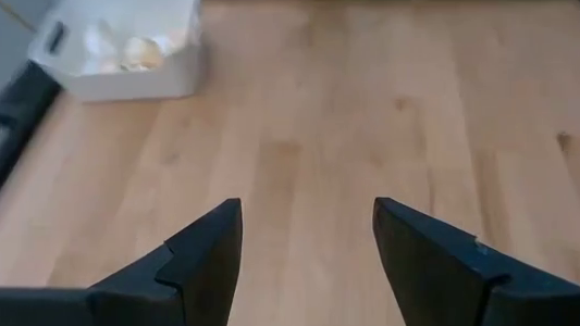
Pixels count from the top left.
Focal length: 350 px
Give the depth of point <26, 47> relative to the camera. Round it. Reply in plain English.
About 191 centimetres.
If I'm looking through this camera, how far away is point <452, 187>? Round it. Reply in plain English.
Approximately 37 centimetres.
What's the camera's distance to point <465, 112>? Round it. Reply in plain English.
Around 42 centimetres.
